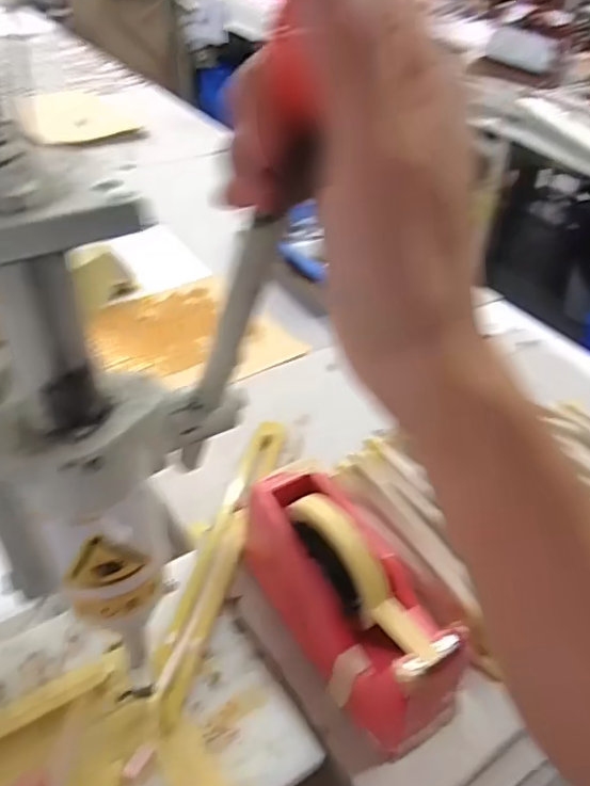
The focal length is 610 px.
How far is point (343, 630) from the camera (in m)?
0.414
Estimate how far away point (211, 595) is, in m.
0.530
